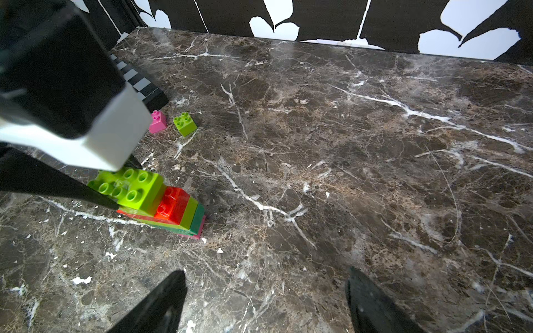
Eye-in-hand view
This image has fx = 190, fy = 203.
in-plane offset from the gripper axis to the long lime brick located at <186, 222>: Left 0.086 metres; down 0.049 metres
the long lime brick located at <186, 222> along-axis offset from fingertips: 0.094 metres
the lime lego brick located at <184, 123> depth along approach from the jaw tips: 0.286 metres
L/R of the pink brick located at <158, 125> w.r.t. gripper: Left
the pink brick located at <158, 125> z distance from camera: 0.369 metres
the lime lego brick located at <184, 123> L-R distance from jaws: Left 0.153 metres
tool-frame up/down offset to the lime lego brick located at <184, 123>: Up 0.007 metres
